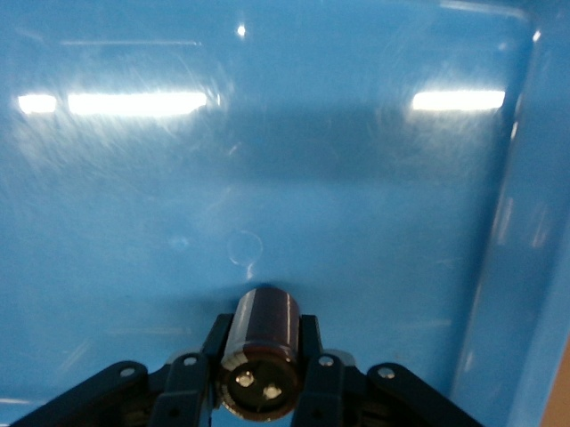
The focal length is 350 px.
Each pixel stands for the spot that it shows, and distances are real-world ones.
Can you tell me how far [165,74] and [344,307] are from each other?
0.423ft

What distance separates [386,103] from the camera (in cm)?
14.3

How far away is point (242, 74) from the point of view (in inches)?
5.40

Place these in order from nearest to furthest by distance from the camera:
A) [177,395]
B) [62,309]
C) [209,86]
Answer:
[177,395]
[209,86]
[62,309]

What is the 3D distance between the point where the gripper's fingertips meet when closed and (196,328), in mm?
35

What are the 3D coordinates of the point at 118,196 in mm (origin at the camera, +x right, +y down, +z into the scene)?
(-72, -9, 147)

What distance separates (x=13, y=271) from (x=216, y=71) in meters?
0.126

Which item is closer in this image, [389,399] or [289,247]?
[389,399]

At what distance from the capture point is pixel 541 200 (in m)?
0.141

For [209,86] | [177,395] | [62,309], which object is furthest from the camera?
[62,309]

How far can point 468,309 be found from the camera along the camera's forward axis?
17.0 cm

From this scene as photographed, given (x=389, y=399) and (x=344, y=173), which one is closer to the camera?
(x=389, y=399)

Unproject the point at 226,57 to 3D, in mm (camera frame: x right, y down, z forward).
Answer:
(-24, -63, 135)

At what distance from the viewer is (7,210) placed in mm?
146

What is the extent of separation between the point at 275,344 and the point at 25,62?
142 mm

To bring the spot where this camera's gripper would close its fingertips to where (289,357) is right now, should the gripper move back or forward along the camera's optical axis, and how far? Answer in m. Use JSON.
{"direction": "back", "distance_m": 0.045}

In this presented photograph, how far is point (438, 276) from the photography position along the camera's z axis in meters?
0.164

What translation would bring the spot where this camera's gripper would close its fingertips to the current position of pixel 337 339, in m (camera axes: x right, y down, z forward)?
(0.035, -0.002, 0.006)

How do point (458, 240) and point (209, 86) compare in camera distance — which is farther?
point (458, 240)

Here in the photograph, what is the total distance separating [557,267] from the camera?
137 millimetres

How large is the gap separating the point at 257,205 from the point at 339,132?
4.6 centimetres

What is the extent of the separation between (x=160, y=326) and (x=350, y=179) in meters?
0.112

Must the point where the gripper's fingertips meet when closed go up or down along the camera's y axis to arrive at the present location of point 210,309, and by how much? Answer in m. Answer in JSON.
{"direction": "up", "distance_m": 0.019}

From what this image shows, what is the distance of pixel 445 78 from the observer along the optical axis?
0.464 ft

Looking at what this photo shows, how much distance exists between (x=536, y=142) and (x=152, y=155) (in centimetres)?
16.0

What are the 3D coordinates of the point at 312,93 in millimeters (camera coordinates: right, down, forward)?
(10, -50, 140)

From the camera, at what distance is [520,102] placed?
0.145m
